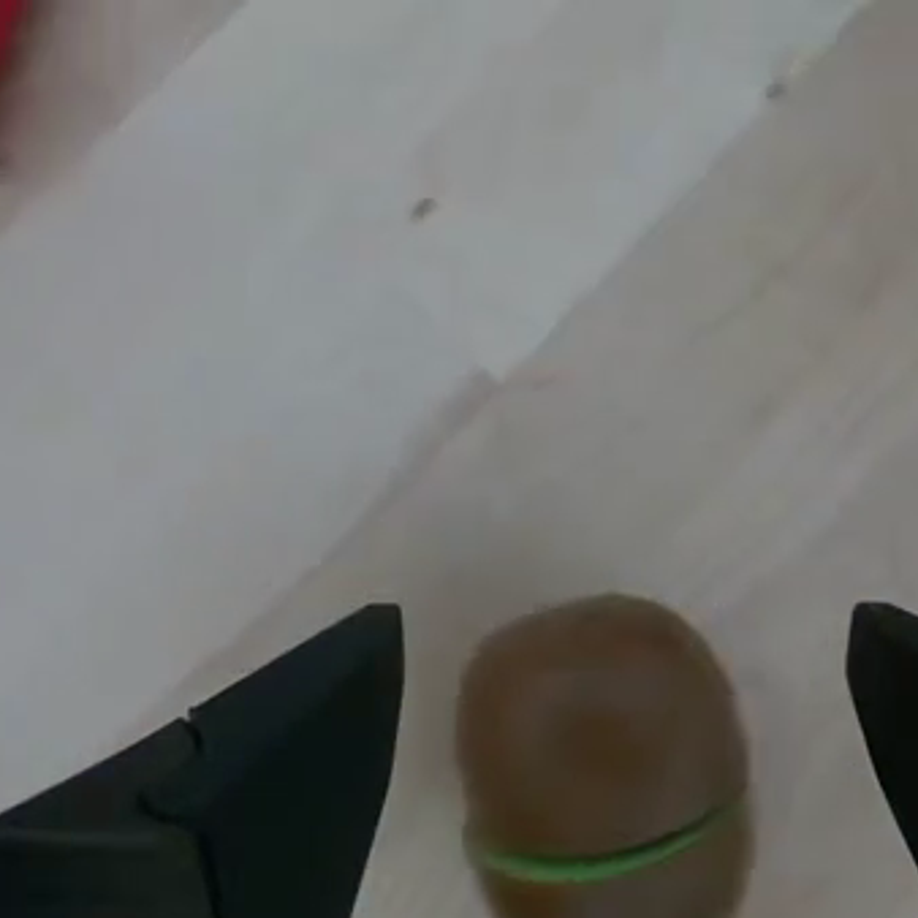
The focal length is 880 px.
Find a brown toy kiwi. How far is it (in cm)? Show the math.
Location: (598, 723)
Opposite edges: (469, 804), (744, 774)
Apparent span = sqrt((744 - 469)^2 + (804 - 774)^2) = 277 px
True span ≈ 4.6 cm
Depth = focal length * true span / apparent span = 880 * 4.6 / 277 = 14.6 cm
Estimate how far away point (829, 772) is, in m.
0.19
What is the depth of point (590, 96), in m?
0.19
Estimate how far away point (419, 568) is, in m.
0.18
